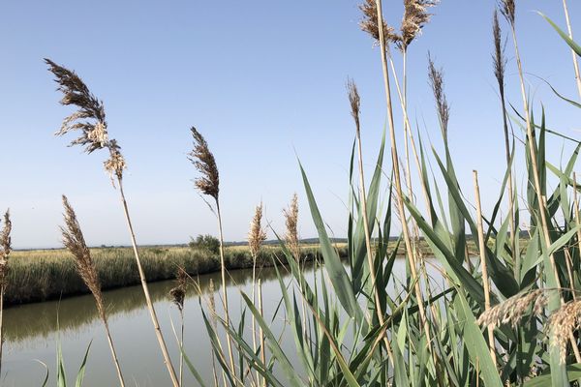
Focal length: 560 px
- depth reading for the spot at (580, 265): 2.2 m
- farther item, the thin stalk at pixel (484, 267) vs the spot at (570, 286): the spot at (570, 286)
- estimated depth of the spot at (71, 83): 2.2 m
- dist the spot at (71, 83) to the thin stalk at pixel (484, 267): 1.7 m
